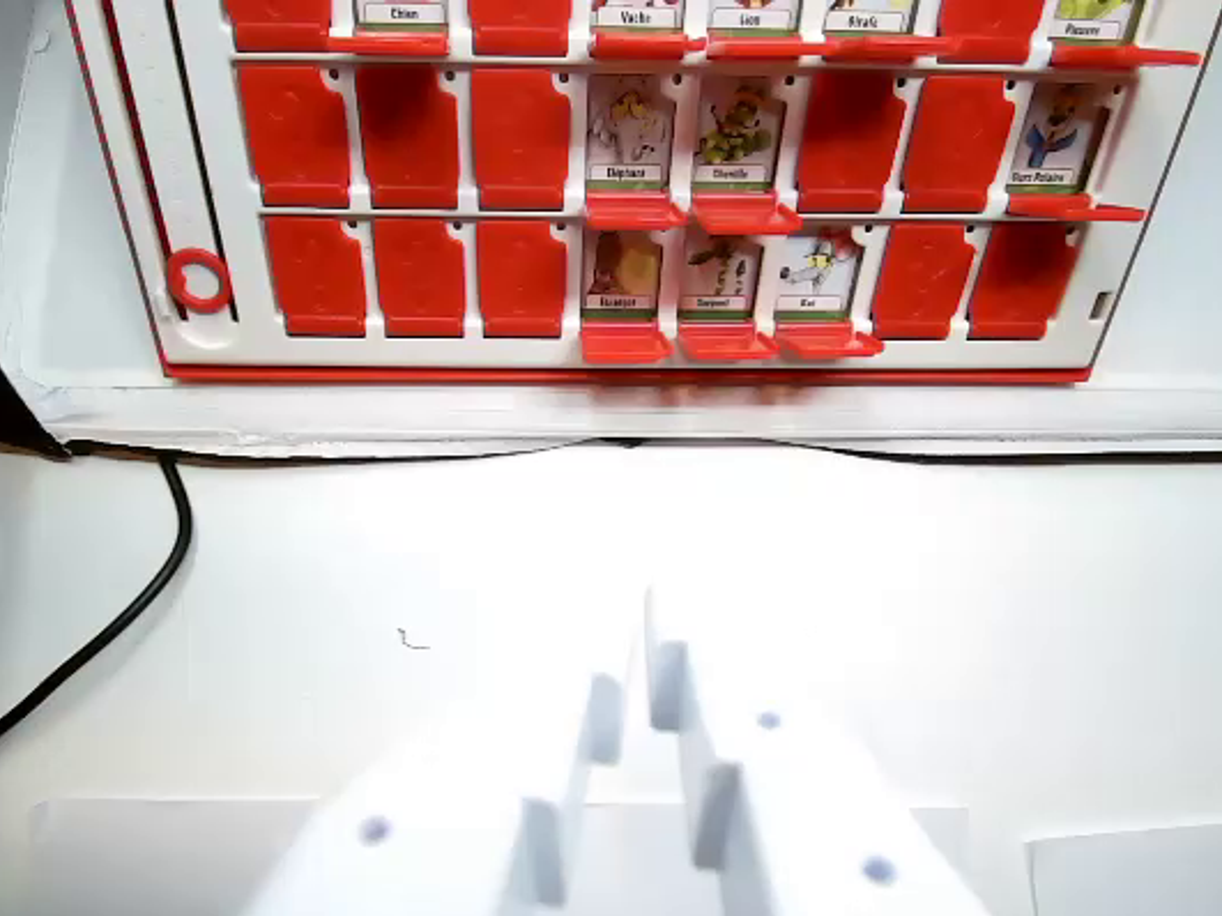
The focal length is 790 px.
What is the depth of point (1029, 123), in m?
0.232
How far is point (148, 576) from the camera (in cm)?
26.6
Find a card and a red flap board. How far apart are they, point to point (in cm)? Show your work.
Card: pixel (627, 139), depth ≈ 23.4 cm
Red flap board: pixel (182, 164), depth ≈ 22.8 cm
Difference in the image plane ≈ 12.8 cm
Depth difference = 23.4 - 22.8 = 0.6 cm
Distance = sqrt(difference in the image plane^2 + depth difference^2) = sqrt(12.8^2 + 0.6^2) = 12.8 cm
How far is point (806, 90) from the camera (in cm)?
22.3
